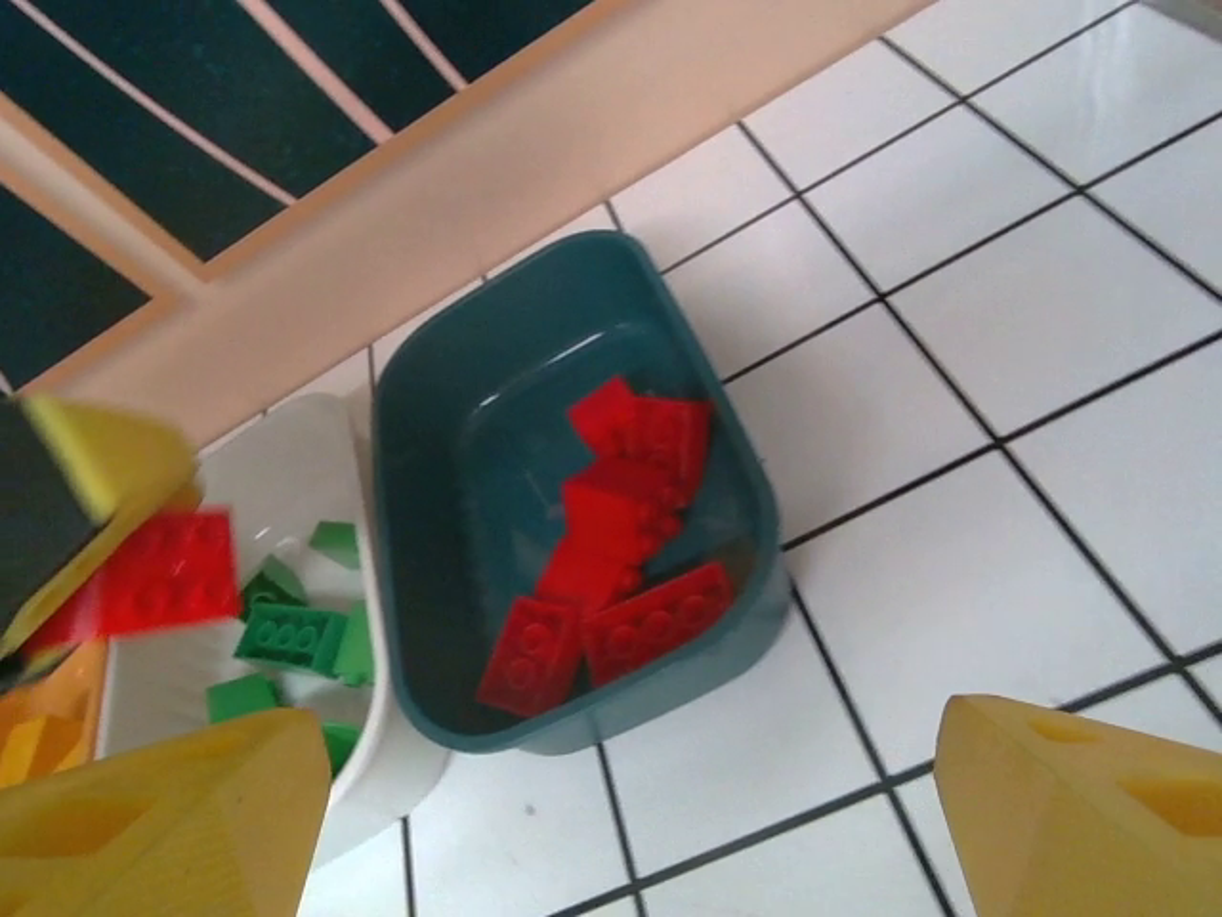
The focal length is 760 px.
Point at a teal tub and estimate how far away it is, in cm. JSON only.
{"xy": [430, 574], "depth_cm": 34.9}
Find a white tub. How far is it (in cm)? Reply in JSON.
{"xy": [287, 449], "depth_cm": 44.7}
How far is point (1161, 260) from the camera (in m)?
0.313
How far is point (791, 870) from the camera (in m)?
0.258
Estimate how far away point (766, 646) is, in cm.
28.8
